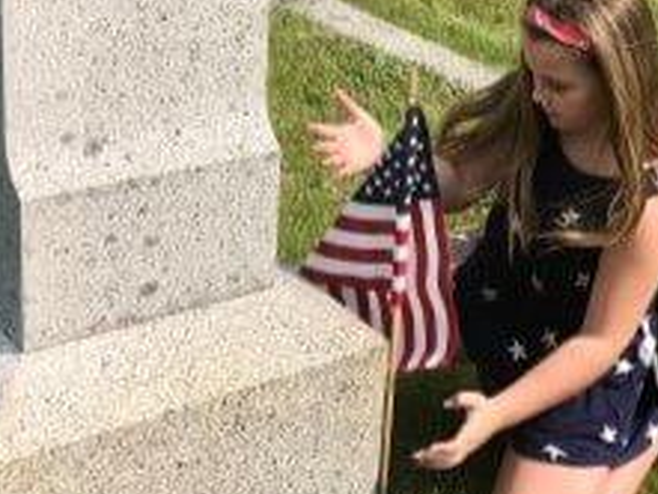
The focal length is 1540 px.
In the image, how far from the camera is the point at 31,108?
248 centimetres

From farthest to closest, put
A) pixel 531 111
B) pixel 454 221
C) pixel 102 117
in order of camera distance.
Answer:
pixel 454 221, pixel 531 111, pixel 102 117

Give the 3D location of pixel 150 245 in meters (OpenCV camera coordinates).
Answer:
(-0.30, 0.00, 2.65)

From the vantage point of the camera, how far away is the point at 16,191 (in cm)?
250

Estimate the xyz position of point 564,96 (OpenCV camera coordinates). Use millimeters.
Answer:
(437, -279, 2822)

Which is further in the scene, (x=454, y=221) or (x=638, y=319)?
(x=454, y=221)

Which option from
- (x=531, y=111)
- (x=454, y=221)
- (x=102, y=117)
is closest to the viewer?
(x=102, y=117)

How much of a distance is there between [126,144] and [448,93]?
298cm

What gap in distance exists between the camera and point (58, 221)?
2.54 m

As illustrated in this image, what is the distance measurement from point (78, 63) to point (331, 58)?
3.32m

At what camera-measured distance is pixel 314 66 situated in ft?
18.6

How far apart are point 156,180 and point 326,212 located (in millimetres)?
1790

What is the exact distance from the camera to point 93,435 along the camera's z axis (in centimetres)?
244

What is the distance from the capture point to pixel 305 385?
2.66 metres

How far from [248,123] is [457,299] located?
844mm

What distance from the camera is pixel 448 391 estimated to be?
3553 mm

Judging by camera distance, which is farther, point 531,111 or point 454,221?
point 454,221

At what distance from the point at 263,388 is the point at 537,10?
0.83 meters

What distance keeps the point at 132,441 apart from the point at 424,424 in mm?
1045

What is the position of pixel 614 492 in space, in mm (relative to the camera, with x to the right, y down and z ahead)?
(564, 483, 3033)

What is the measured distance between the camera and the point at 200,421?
8.40ft

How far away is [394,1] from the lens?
6746 millimetres
